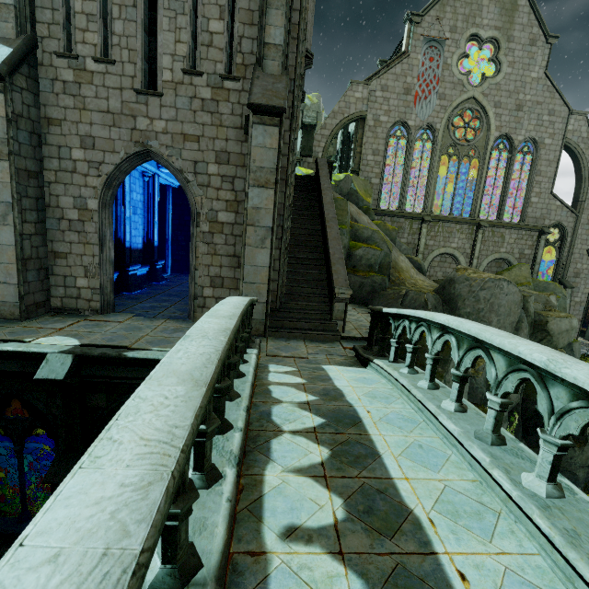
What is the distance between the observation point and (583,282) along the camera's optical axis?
26.7m

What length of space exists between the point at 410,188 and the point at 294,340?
47325 millimetres

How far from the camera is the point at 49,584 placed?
739 mm

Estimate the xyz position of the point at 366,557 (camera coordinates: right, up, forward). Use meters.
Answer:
(0.55, -1.99, 2.23)

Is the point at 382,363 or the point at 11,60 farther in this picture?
the point at 11,60

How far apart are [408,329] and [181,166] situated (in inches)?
301

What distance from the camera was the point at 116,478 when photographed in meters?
1.03

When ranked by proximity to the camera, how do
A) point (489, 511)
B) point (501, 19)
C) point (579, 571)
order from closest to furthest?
1. point (579, 571)
2. point (489, 511)
3. point (501, 19)

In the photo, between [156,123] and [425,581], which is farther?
[156,123]

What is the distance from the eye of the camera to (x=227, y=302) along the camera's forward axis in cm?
380

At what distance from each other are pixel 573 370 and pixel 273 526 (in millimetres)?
2712

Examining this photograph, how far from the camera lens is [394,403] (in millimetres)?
4668

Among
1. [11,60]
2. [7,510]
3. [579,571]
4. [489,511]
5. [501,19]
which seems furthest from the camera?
[501,19]

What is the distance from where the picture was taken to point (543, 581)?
2184mm

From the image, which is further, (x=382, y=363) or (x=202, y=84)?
(x=202, y=84)

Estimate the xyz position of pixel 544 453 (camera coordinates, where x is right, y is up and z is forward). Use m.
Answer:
(2.23, -1.42, 2.62)

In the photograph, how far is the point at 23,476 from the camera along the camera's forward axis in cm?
764

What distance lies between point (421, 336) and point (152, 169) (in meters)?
14.9

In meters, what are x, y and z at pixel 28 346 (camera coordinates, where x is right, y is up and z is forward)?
(-5.92, -1.15, 6.54)

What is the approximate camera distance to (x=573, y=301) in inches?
1062

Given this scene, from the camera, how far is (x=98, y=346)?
6.83m

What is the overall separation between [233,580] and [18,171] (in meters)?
10.1

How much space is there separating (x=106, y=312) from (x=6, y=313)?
2.28 metres
